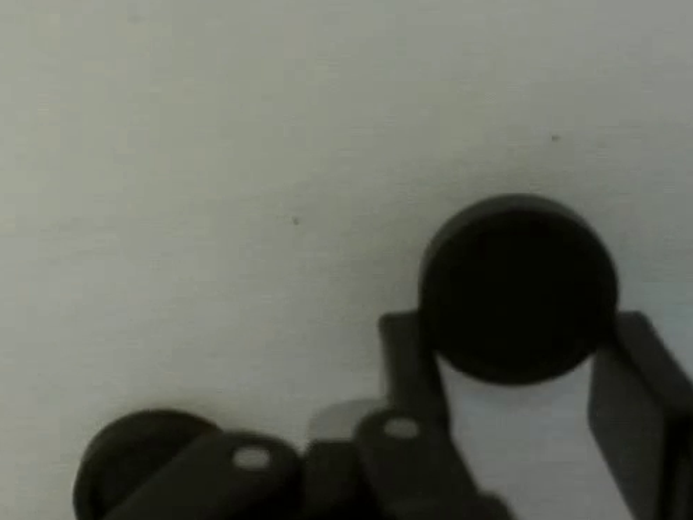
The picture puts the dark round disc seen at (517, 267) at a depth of 166 millimetres.
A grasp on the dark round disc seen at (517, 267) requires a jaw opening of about 32 millimetres.
